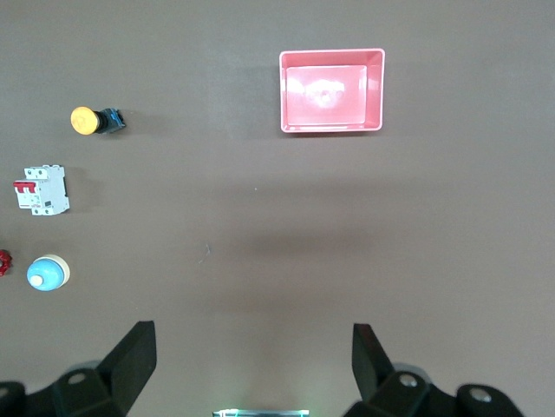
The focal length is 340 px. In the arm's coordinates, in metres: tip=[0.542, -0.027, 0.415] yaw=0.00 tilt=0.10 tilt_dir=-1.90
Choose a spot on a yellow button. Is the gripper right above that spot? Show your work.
Yellow button: at (88, 120)
Where the gripper would land: (278, 193)
Offset right in the picture ≈ -0.269 m
Offset up in the picture ≈ 0.121 m
Picture right, in the arm's axes = (cos(yaw), sin(yaw)) = (cos(0.00), sin(0.00)) = (1.000, 0.000)
Picture up, in the arm's axes = (-sin(yaw), cos(yaw)) = (0.000, 1.000)
Move = offset right * picture right + offset up * picture up = -0.269 * (1.000, 0.000) + 0.121 * (0.000, 1.000) = (-0.269, 0.121) m
New position = tip + move = (0.542, -0.027) + (-0.269, 0.121) = (0.273, 0.094) m
Length of the move = sqrt((-0.269)^2 + 0.121^2) = 0.295 m
Lined up (within 0.02 m)? 0.295 >= 0.02, so no
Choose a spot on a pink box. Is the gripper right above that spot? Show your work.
Pink box: at (331, 129)
Where the gripper would land: (278, 193)
Offset right in the picture ≈ 0.081 m
Offset up in the picture ≈ 0.102 m
Picture right, in the arm's axes = (cos(yaw), sin(yaw)) = (cos(0.00), sin(0.00)) = (1.000, 0.000)
Picture up, in the arm's axes = (-sin(yaw), cos(yaw)) = (0.000, 1.000)
Move = offset right * picture right + offset up * picture up = 0.081 * (1.000, 0.000) + 0.102 * (0.000, 1.000) = (0.081, 0.102) m
New position = tip + move = (0.542, -0.027) + (0.081, 0.102) = (0.623, 0.075) m
Length of the move = sqrt(0.081^2 + 0.102^2) = 0.130 m
Lined up (within 0.02 m)? 0.130 >= 0.02, so no
